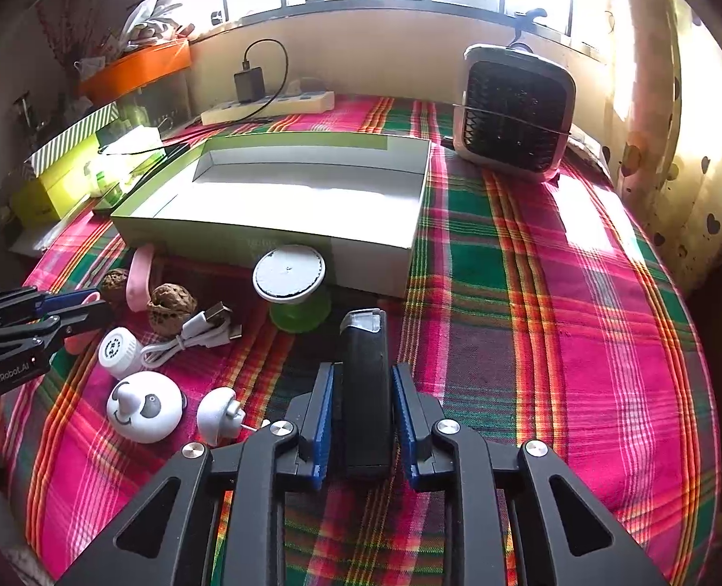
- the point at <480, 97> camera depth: 21.1 cm
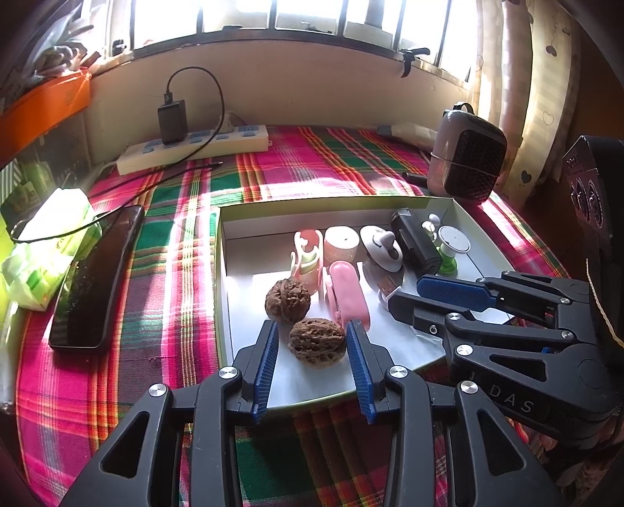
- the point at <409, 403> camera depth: 6.2 cm
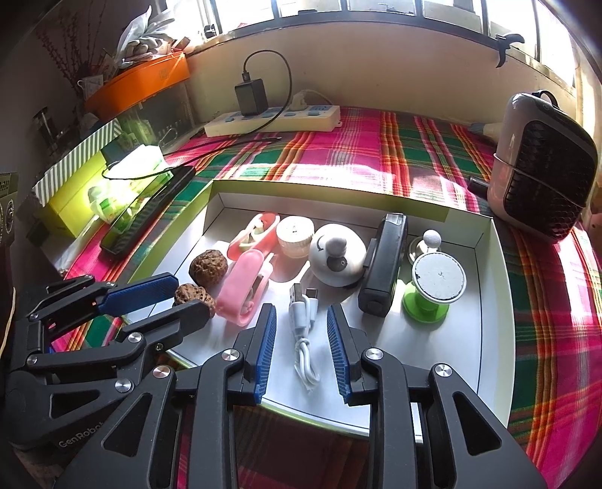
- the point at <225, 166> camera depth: 29.1 cm
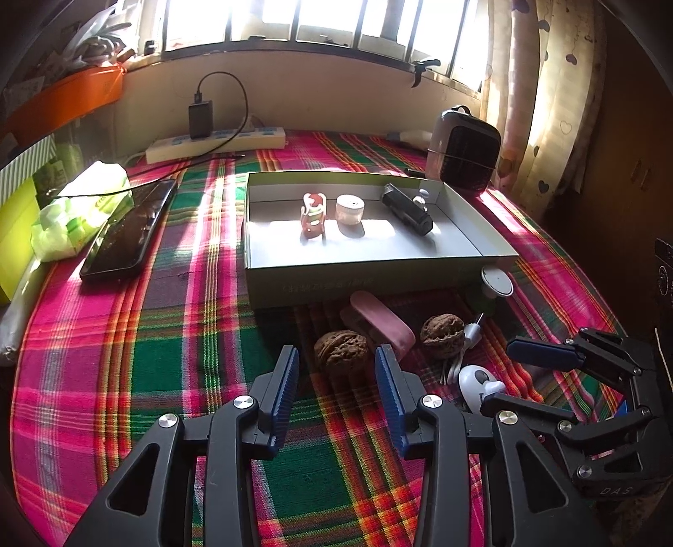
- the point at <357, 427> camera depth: 12.4 cm
